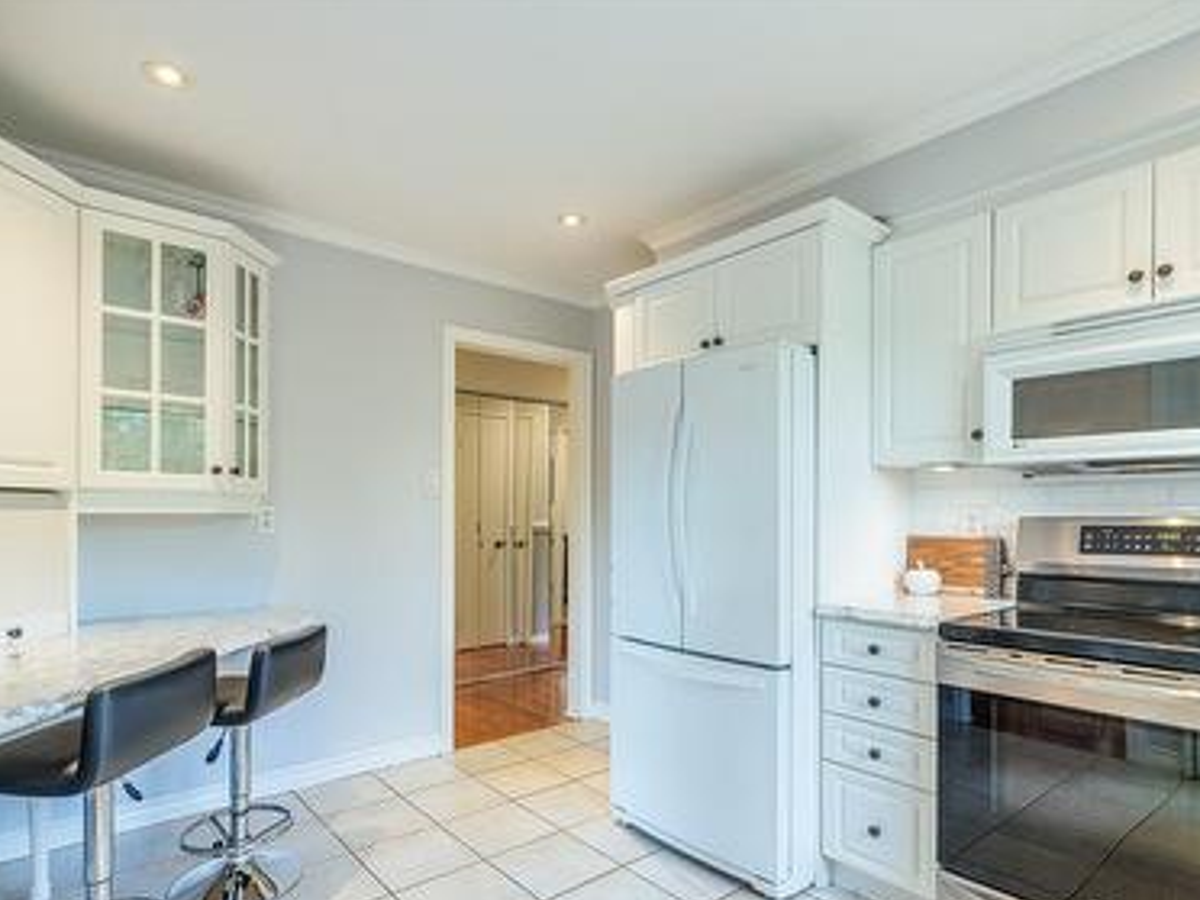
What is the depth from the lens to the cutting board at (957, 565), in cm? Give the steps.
Edges: (906, 560), (1008, 567)
Physical span parallel to the image plane ≈ 34.9 cm
Span in pixels = √((1008 − 906)² + (567 − 560)²) = 102 px
Focal length ≈ 710 px
Depth = focal length × physical span ÷ span in pixels = 710 × 34.9 ÷ 102 = 242.9 cm
